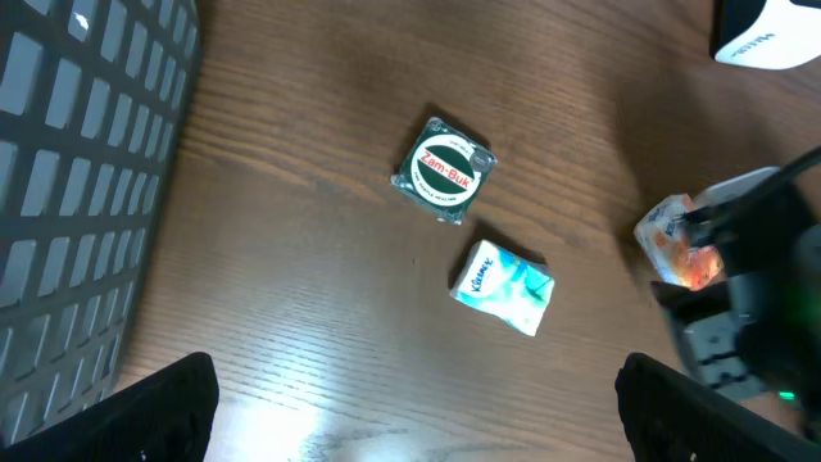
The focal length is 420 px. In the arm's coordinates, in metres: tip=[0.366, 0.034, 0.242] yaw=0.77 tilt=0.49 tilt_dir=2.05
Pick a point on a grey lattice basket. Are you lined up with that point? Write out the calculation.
Grey lattice basket: at (100, 55)
Going straight down, the gripper lands at: (365, 277)
Offset right in the picture ≈ -0.121 m
Offset up in the picture ≈ 0.110 m
Picture right, in the arm's axes = (cos(yaw), sin(yaw)) = (cos(0.77), sin(0.77)) = (0.718, 0.696)
Picture up, in the arm's axes = (-sin(yaw), cos(yaw)) = (-0.696, 0.718)
Move = offset right · picture right + offset up · picture up = -0.121 · (0.718, 0.696) + 0.110 · (-0.696, 0.718) = (-0.163, -0.005) m
Goal = tip + move = (0.366, 0.034) + (-0.163, -0.005) = (0.203, 0.029) m
Distance to move = √((-0.163)² + (-0.005)²) = 0.163 m
Lined up (within 0.02 m)? 0.163 ≥ 0.02, so no
